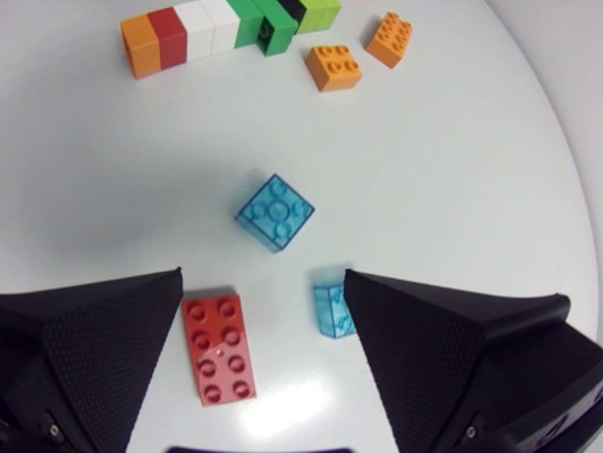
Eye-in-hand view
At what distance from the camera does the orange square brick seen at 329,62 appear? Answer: 20.0 centimeters
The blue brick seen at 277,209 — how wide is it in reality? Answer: 3.0 centimeters
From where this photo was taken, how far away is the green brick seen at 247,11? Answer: 18.2 centimeters
